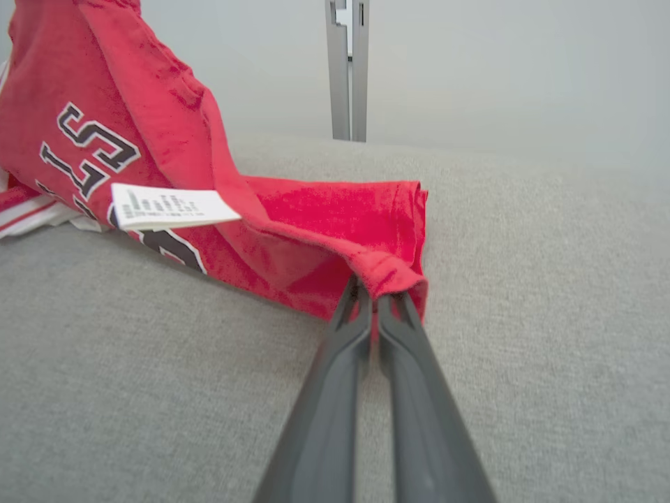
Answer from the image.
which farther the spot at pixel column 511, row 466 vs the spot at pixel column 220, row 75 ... the spot at pixel column 220, row 75
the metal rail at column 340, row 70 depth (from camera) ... 69 cm
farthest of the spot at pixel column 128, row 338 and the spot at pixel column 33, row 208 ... the spot at pixel column 33, row 208
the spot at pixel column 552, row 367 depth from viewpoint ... 19 cm
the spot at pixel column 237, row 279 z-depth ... 23 cm
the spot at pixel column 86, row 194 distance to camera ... 26 cm
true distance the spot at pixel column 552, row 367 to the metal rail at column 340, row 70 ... 67 cm
